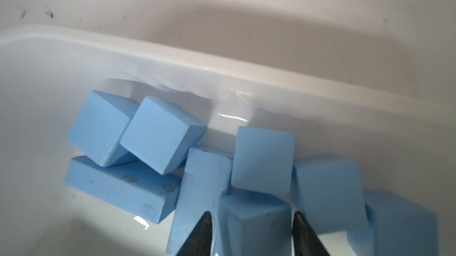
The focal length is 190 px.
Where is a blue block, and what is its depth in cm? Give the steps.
Position in the image: (128, 185)
Edges: (70, 161), (175, 203)
Span in the image = √((175 − 70)² + (203 − 161)²) = 113 px
Real span ≈ 6.3 cm
Depth = focal length × real span / span in the image = 190 × 6.3 / 113 = 10.6 cm
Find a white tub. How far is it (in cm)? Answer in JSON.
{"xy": [438, 154], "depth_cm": 11.8}
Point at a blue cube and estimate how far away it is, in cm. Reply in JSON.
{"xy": [107, 112], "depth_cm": 10.5}
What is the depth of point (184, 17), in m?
0.138
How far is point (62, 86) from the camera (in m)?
0.103
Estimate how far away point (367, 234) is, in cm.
9.5
